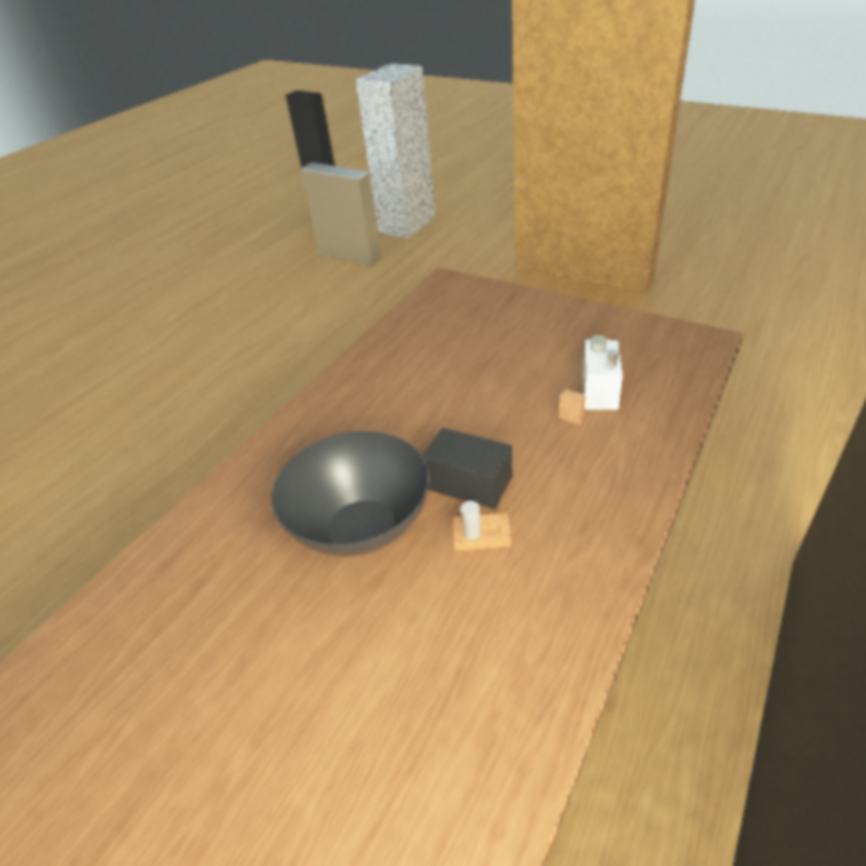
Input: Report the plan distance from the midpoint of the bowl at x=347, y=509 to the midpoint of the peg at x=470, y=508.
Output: 174 mm.
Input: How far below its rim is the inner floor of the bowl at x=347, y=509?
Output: 93 mm.
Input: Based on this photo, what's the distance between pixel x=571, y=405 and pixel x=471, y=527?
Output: 322 mm.
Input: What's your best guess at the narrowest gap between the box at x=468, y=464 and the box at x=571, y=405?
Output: 169 mm.
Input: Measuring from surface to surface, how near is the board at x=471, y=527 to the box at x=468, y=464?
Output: 21 mm.
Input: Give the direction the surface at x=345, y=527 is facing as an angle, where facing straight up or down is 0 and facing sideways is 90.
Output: 0°.
